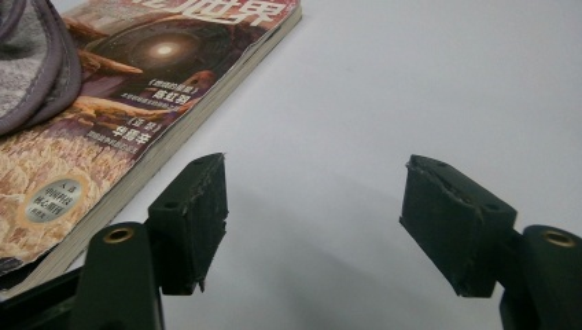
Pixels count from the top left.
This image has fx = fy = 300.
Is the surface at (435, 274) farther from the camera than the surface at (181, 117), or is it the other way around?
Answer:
The surface at (181, 117).
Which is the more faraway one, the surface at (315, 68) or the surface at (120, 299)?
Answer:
The surface at (315, 68).
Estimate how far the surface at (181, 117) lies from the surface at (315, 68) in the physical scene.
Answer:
0.097 m.
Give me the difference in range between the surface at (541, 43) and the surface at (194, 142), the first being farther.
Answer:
0.073 m.
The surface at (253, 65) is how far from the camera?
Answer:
0.200 m.
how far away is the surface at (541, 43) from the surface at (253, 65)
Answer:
0.227 m.
